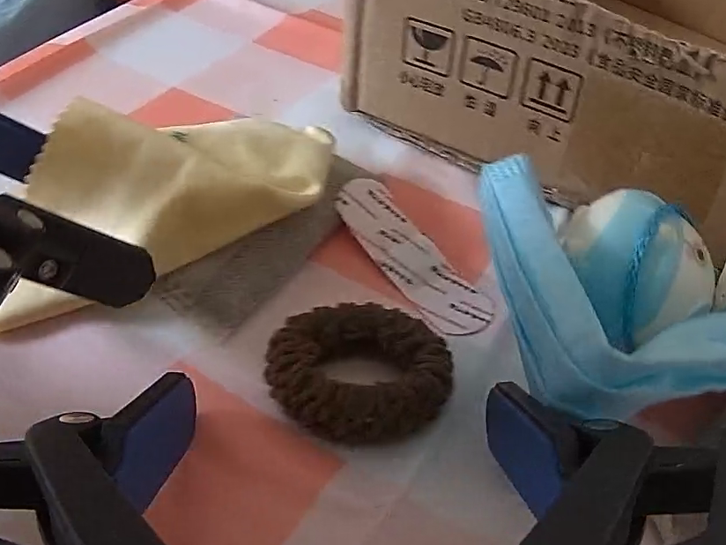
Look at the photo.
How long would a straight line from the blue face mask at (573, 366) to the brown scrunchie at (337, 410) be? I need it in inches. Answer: 2.3 inches
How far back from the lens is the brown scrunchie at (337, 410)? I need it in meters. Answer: 0.155 meters
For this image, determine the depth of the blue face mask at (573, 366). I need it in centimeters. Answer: 12.3 centimeters
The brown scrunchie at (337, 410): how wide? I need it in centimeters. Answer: 4.8 centimeters
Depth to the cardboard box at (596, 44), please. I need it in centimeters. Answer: 19.5 centimeters
